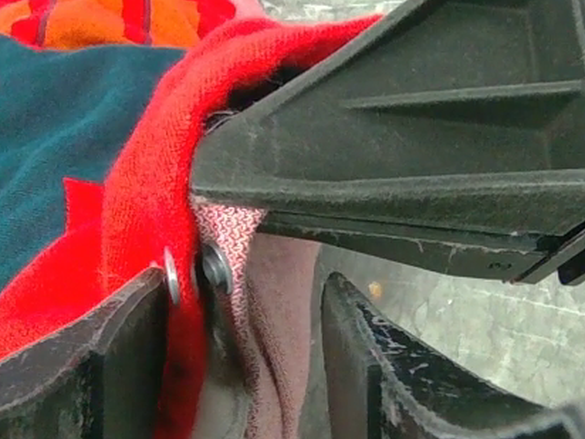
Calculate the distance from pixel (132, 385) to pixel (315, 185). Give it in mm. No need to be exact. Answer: 54
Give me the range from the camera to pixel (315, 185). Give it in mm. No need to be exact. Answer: 123
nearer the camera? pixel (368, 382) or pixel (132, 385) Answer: pixel (368, 382)
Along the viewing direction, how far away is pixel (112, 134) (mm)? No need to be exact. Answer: 246
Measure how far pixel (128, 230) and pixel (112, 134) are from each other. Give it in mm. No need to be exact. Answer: 119
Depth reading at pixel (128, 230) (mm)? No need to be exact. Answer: 138
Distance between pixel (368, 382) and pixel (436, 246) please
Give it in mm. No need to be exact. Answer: 52
